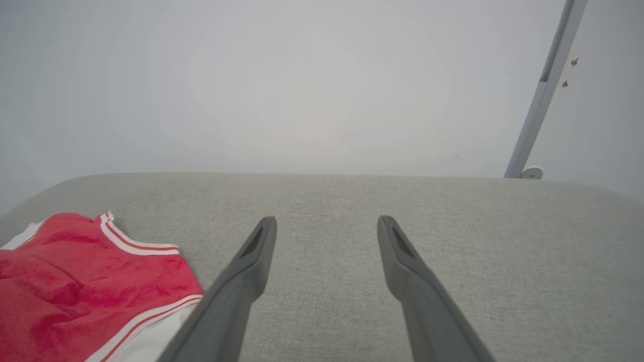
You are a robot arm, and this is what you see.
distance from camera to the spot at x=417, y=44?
41.1 cm
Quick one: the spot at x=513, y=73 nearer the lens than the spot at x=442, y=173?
yes
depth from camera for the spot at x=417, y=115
47.5 cm
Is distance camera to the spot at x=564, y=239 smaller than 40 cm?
yes
